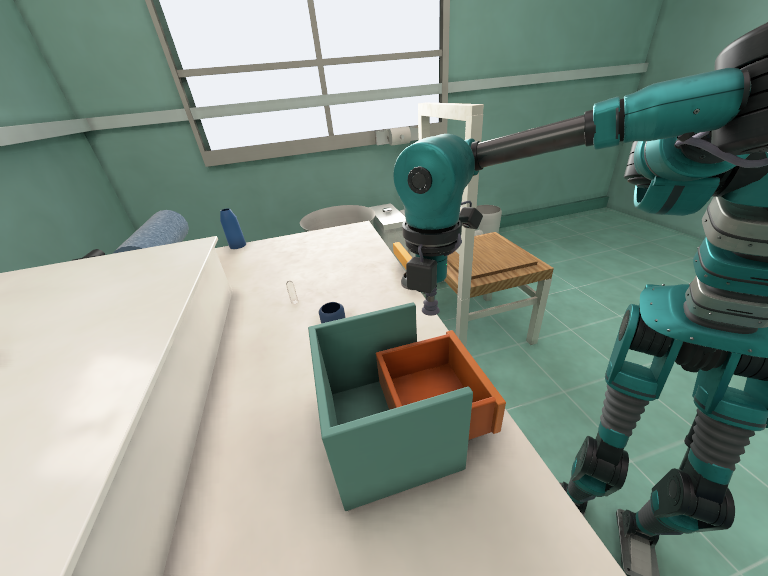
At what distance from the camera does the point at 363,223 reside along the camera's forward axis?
1.201 metres

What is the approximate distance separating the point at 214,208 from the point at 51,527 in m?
2.619

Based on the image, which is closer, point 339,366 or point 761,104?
point 761,104

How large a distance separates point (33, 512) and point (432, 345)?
444 millimetres

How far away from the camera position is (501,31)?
2432mm

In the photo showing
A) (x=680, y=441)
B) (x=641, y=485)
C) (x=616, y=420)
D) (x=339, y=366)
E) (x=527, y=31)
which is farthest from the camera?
(x=527, y=31)

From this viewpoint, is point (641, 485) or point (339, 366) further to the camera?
point (641, 485)

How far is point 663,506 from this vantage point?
32.05 inches

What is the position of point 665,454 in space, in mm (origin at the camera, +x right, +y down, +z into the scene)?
(1123, 664, 1267)

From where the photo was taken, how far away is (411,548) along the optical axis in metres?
0.347

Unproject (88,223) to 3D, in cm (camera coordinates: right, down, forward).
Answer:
(-178.8, -39.0, 192.2)

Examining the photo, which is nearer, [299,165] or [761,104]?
[761,104]

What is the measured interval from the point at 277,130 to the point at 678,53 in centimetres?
331.3

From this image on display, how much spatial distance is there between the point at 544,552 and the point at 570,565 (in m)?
0.024

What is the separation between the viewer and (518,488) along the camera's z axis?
38.8 cm

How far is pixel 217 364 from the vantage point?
0.617m

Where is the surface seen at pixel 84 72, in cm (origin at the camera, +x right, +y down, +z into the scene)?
(-182.0, -130.9, 193.0)

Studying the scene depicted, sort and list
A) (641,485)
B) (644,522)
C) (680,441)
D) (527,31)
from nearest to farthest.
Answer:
(644,522) < (641,485) < (680,441) < (527,31)

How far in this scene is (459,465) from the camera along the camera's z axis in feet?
1.316

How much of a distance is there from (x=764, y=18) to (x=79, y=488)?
3.909 meters

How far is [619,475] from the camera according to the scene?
31.23 inches

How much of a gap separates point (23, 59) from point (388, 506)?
2772 millimetres

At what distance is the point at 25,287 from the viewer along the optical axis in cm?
62.2
